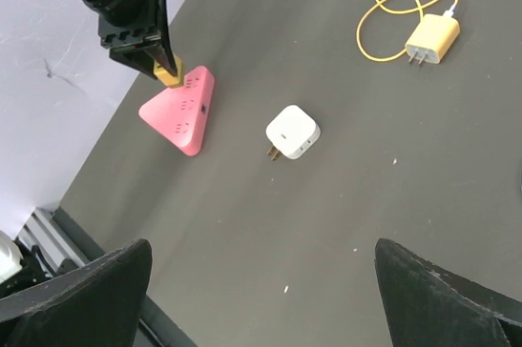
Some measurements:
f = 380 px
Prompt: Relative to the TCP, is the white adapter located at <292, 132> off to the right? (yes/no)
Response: Yes.

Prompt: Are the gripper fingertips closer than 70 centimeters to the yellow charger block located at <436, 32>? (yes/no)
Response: Yes.

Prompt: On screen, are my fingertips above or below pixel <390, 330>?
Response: In the shot, the fingertips are above pixel <390, 330>.

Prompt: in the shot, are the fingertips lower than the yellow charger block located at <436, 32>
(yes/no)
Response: Yes.

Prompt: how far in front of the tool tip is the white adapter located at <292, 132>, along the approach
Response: Around 0.289 meters to go.

